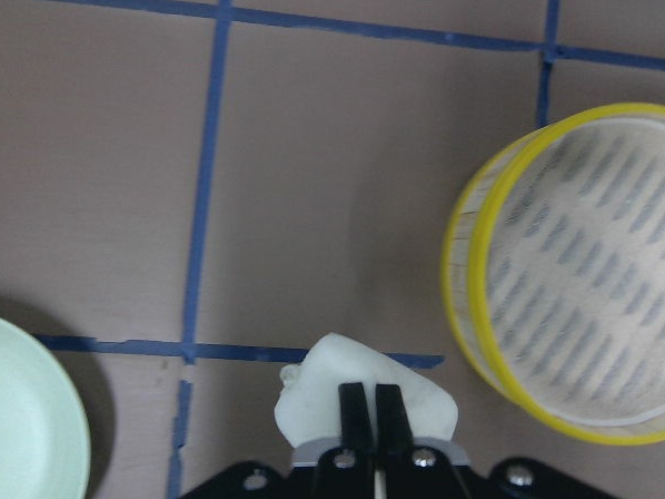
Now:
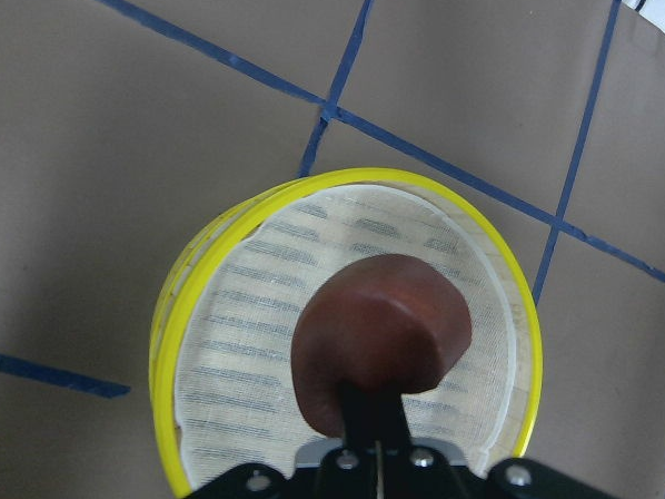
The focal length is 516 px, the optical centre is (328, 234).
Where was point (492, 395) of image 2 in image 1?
out of view
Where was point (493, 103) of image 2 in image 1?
out of view
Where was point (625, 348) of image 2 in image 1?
out of view
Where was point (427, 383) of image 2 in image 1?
moved
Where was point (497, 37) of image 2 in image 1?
out of view
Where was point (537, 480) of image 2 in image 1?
on the gripper
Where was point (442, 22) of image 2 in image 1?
out of view
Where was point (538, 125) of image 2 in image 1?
out of view
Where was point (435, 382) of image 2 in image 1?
moved
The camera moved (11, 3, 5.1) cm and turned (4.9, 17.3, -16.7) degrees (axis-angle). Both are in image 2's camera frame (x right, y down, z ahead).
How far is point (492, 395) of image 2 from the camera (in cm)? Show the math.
In image 1: out of view, so can't triangulate
Estimated depth ≈ 33.0 cm
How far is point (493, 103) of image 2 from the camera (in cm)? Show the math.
In image 1: out of view, so can't triangulate
Estimated depth ≈ 45.2 cm
